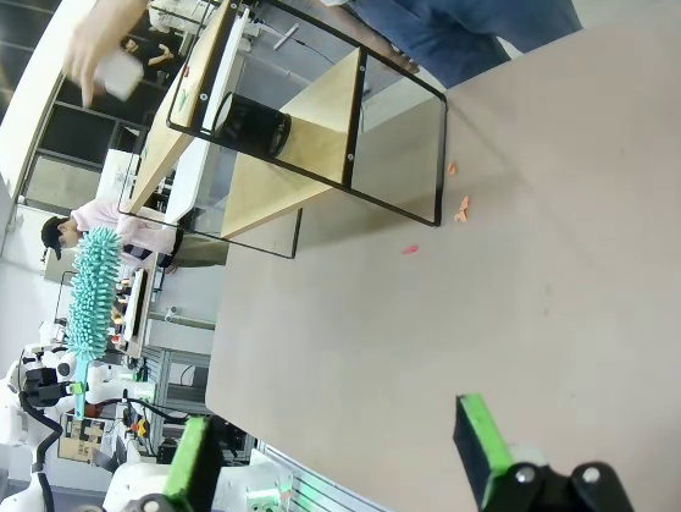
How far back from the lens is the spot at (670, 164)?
12.7 inches

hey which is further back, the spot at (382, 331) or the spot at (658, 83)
the spot at (382, 331)

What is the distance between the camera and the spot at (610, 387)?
13.1 inches

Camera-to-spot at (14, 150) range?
173.0 inches

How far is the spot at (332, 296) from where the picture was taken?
29.3 inches

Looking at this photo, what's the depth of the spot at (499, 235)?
19.1 inches

